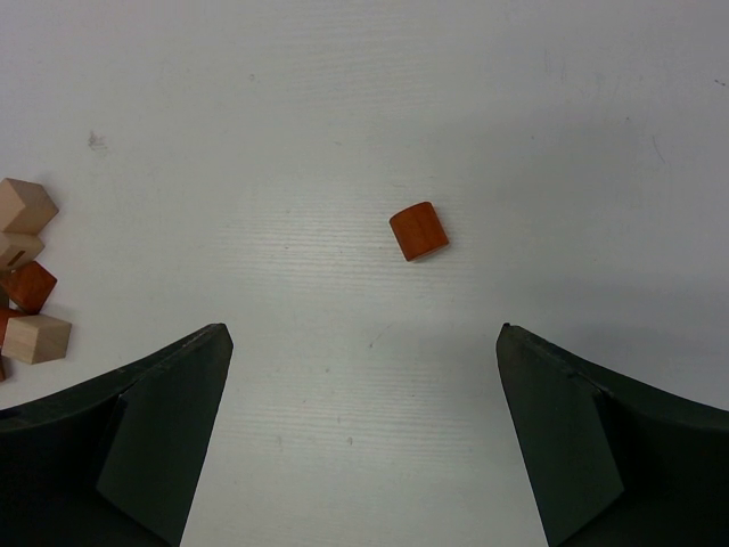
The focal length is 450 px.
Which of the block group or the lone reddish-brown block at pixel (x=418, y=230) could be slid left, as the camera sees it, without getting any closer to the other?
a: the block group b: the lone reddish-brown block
a: the block group
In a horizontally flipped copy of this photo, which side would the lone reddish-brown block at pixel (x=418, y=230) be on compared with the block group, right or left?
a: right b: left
b: left
